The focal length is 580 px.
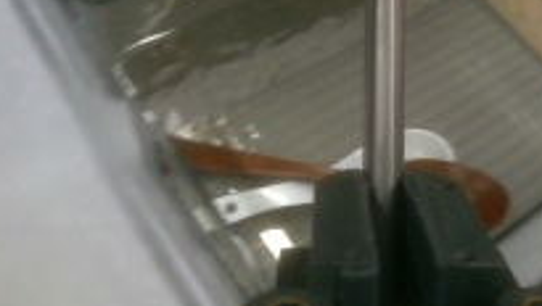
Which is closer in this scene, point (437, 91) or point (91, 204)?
point (91, 204)

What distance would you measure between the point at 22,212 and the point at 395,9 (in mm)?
253

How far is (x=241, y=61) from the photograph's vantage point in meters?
0.347

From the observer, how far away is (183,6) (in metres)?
0.290

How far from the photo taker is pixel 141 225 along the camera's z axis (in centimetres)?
29.4

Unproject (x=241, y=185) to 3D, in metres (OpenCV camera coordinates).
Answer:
(-0.014, 0.017, 0.295)

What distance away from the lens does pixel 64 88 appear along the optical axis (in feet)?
1.088

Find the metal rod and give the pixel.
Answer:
[382,19]

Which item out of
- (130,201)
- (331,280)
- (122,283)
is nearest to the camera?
(331,280)

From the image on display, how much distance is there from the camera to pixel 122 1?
0.886 feet

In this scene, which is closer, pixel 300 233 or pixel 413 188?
pixel 413 188

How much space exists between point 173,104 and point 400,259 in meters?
0.254

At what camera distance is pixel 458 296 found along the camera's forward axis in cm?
7.2

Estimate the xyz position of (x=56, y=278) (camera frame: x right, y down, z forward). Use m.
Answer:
(-0.100, 0.059, 0.278)

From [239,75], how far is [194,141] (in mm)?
51

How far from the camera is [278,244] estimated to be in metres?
0.290

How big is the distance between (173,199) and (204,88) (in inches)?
2.81

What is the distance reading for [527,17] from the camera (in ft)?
1.214
